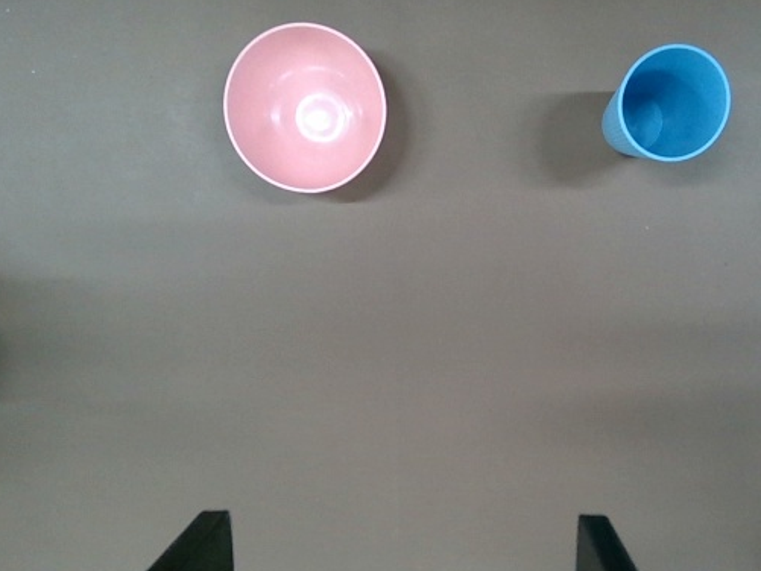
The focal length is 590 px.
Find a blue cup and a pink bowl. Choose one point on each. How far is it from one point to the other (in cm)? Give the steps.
Blue cup: at (666, 114), depth ≈ 51.8 cm
Pink bowl: at (304, 107), depth ≈ 52.3 cm
Gap in the image plane ≈ 32.1 cm
Depth gap = 52.3 - 51.8 = 0.5 cm
Distance = √(gap in the image plane² + depth gap²) = √(32.1² + 0.5²) = 32.1 cm
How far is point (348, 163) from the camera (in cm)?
51.6
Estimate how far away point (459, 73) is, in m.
0.526
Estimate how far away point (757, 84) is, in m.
0.523
